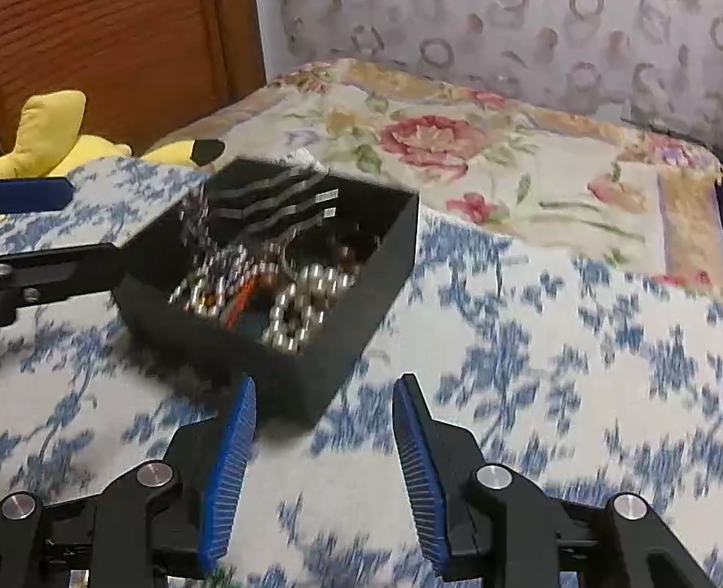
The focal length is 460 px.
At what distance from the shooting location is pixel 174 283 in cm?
27.2

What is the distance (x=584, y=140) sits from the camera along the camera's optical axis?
41.09 inches

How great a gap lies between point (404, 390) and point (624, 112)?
2.070 meters

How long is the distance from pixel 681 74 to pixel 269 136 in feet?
5.512

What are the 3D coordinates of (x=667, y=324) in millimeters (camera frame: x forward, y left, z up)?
(246, -194, -21)

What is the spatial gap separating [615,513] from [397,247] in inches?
7.43

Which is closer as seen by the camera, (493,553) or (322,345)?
(493,553)

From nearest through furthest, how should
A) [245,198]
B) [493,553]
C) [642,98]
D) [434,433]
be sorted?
[493,553] → [434,433] → [245,198] → [642,98]

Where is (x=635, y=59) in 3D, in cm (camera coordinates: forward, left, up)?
(147.5, -114.7, 93.4)

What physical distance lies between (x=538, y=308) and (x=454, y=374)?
7.3 cm

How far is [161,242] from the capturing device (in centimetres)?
25.1

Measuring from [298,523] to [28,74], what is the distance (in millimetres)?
978

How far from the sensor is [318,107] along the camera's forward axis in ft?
3.752

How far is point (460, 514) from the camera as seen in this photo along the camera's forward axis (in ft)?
0.243

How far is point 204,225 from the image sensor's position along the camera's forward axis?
0.256m

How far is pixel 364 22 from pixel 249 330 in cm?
204.8

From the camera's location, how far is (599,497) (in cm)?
17.6

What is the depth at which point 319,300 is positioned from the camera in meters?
0.238

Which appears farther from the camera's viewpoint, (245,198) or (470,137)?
(470,137)

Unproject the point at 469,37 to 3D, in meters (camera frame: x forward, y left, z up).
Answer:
(1.739, -0.484, 1.089)

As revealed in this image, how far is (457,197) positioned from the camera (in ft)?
2.823

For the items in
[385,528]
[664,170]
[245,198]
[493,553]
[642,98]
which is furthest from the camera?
[642,98]

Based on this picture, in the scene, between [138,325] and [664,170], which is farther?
[664,170]
